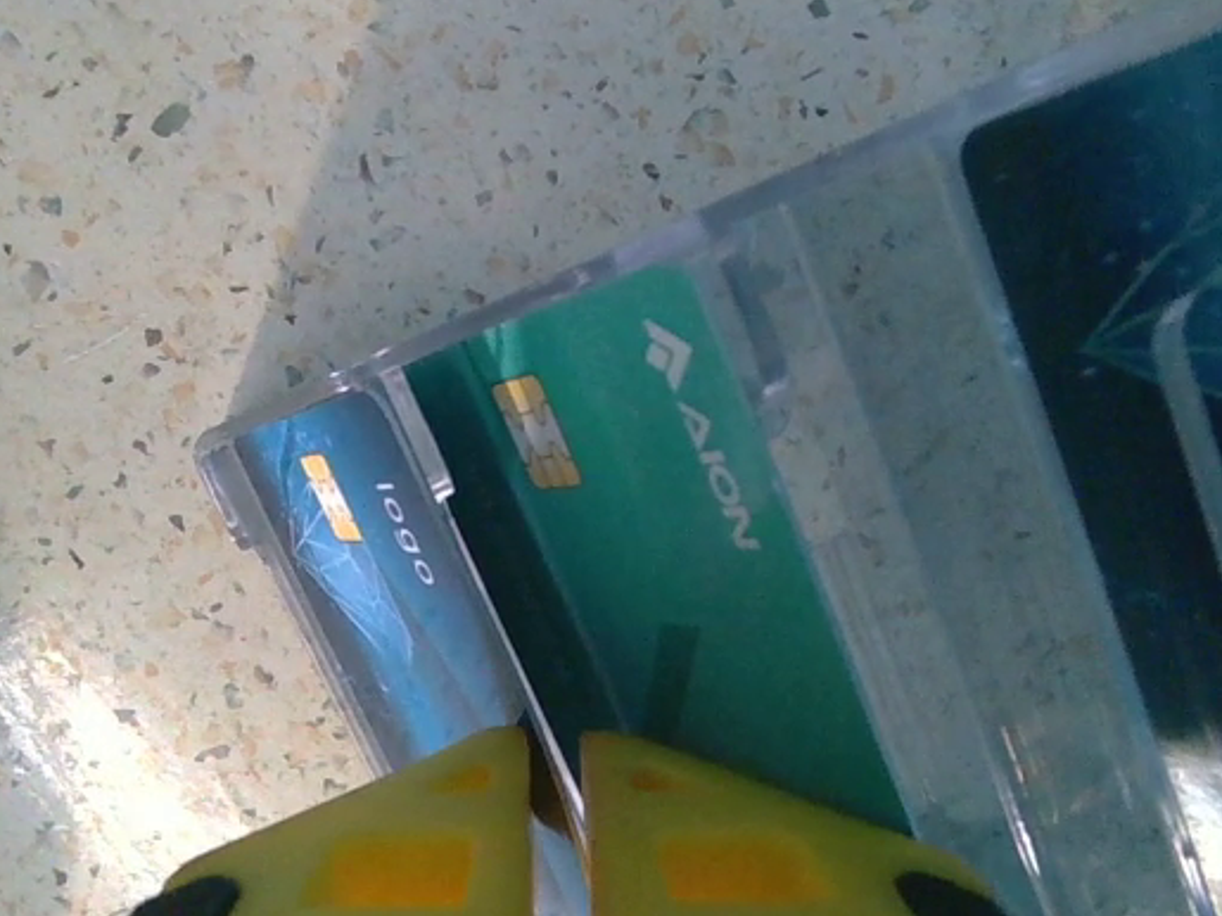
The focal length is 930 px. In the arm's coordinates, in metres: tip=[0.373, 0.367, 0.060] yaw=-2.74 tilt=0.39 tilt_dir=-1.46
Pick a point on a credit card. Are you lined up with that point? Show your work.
Credit card: pixel (378, 592)
Spot straight below the gripper: (522, 638)
Offset right in the image: about -0.019 m
Offset up in the image: about 0.015 m
Image right, in the arm's axes = (cos(yaw), sin(yaw)) = (cos(-2.74), sin(-2.74)) = (-0.920, -0.391)
Image up, in the arm's axes = (-sin(yaw), cos(yaw)) = (0.391, -0.920)
Move = offset right * image right + offset up * image up = -0.019 * (-0.920, -0.391) + 0.015 * (0.391, -0.920) = (0.023, -0.006) m
Goal = tip + move = (0.373, 0.367) + (0.023, -0.006) = (0.396, 0.361) m
Distance to move = sqrt(0.023^2 + (-0.006)^2) = 0.024 m
Lined up (within 0.02 m)? 0.024 >= 0.02, so no
